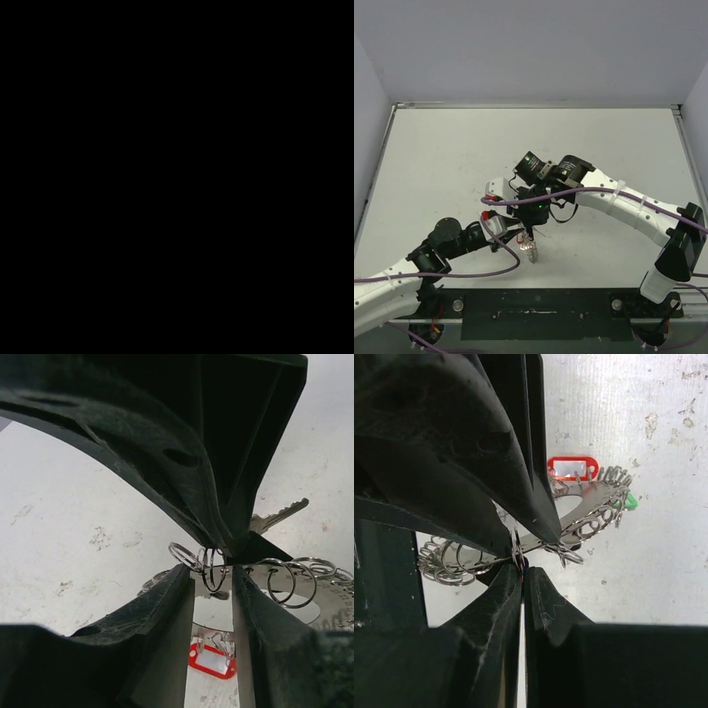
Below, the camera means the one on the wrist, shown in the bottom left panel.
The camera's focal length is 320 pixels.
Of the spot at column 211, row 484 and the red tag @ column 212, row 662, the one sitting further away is the red tag @ column 212, row 662.
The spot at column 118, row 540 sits 39.8 centimeters from the camera.
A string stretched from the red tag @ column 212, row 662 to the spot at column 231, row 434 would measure 23.5 centimeters.
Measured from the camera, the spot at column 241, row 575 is 12.2 centimeters away.
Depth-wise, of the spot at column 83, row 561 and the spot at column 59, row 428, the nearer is the spot at column 59, row 428.
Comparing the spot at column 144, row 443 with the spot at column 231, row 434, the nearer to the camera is the spot at column 144, row 443.
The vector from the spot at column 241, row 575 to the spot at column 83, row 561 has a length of 30.5 centimeters.
